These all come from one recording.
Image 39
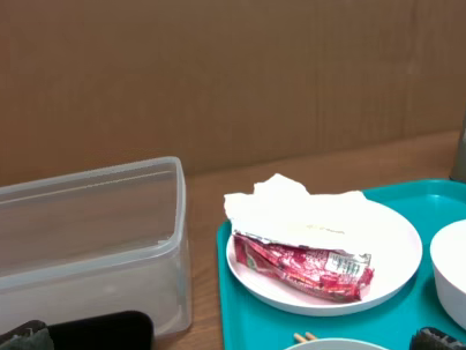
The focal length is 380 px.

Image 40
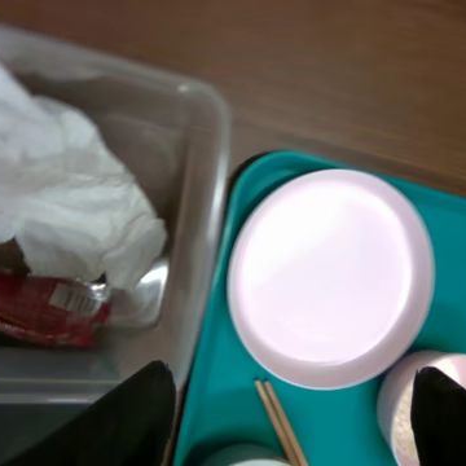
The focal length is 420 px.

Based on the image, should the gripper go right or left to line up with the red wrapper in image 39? Right
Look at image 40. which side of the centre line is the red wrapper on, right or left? Left
